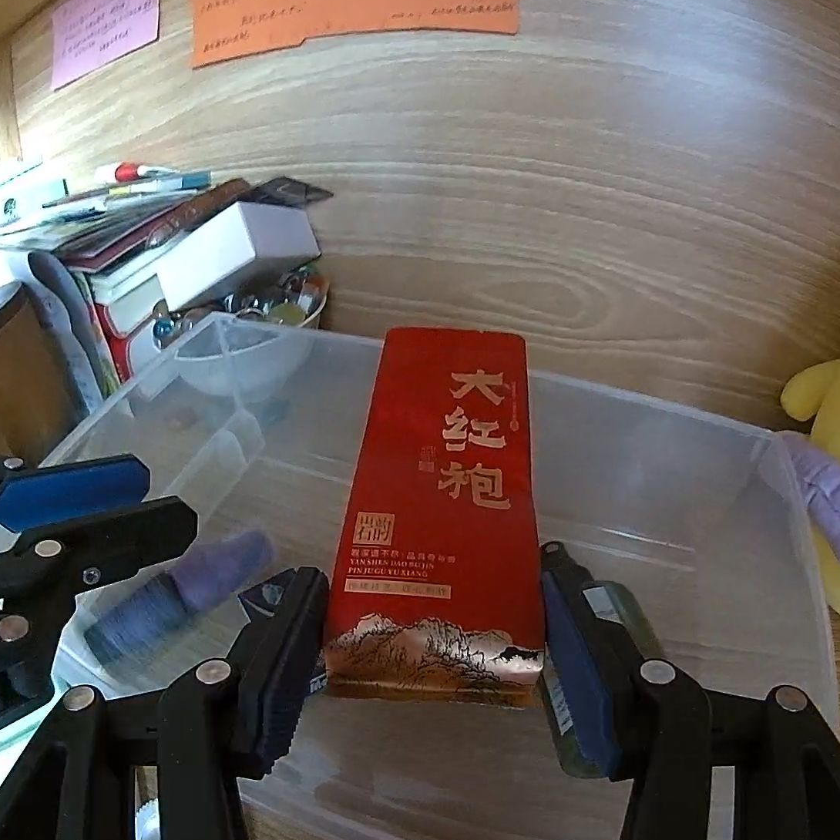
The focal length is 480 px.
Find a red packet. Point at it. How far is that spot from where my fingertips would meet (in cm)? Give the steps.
Where the fingertips would meet: at (434, 595), depth ≈ 12.9 cm
Red packet: at (437, 579), depth ≈ 11.7 cm
Ahead = object depth - fingertip depth = 11.7 - 12.9 = -1.2 cm
Right of the fingertips ≈ 0.1 cm
Down from the fingertips ≈ -0.8 cm
Total distance = sqrt(ahead^2 + right^2 + down^2) = sqrt((-1.2)^2 + 0.1^2 + (-0.8)^2) = 1.4 cm
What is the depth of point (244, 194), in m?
0.213
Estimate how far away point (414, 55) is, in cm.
18.0
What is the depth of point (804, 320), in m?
0.202
